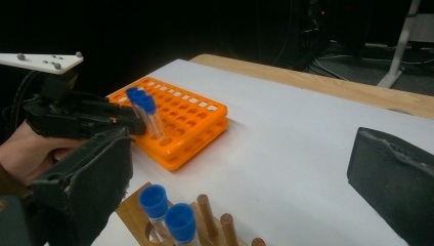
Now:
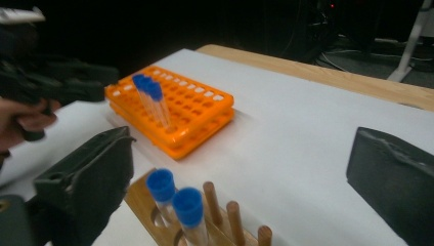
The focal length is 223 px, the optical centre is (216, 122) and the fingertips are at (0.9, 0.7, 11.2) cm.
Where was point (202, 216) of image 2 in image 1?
[195, 231]
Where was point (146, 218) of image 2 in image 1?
[141, 234]
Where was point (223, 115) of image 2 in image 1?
[217, 125]
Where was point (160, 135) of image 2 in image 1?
[154, 147]
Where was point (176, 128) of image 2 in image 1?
[171, 140]
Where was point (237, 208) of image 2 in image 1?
[232, 221]
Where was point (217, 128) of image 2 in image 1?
[212, 138]
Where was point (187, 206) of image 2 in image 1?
[180, 222]
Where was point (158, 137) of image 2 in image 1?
[152, 150]
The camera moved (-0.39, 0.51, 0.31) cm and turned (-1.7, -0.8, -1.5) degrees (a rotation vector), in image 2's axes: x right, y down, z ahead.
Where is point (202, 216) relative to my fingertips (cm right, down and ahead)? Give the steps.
In image 1: (195, 231)
Lens distortion: small
Corrected for the turn = (195, 231) rotated by (1.7, 0.8, 1.5) degrees = (196, 222)
Parallax in x = 196 - 202 = -6 px, too small to triangulate
Depth by eye ≈ 12.4 cm
Right of the camera = (x - centre x) × depth / focal length = (202 - 216) × 12.4 / 223 = -0.8 cm
Down from the camera = (y - centre y) × depth / focal length = (216 - 122) × 12.4 / 223 = 5.2 cm
Offset = (right, down, depth) - fingertips = (-0.8, 5.2, 12.4) - (0.9, 0.7, 11.2) = (-1.7, 4.5, 1.2) cm
If I closed now, would that point be between the fingertips? no
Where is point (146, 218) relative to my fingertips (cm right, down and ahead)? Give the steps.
In image 1: (141, 234)
Lens distortion: small
Corrected for the turn = (141, 234) rotated by (1.7, 0.8, 1.5) degrees = (143, 223)
Parallax in y = 223 - 218 = 5 px, too small to triangulate
Depth by eye ≈ 15.9 cm
Right of the camera = (x - centre x) × depth / focal length = (146 - 216) × 15.9 / 223 = -5.0 cm
Down from the camera = (y - centre y) × depth / focal length = (218 - 122) × 15.9 / 223 = 6.8 cm
Offset = (right, down, depth) - fingertips = (-5.0, 6.8, 15.9) - (0.9, 0.7, 11.2) = (-5.9, 6.1, 4.7) cm
If I closed now, would that point be between the fingertips? no
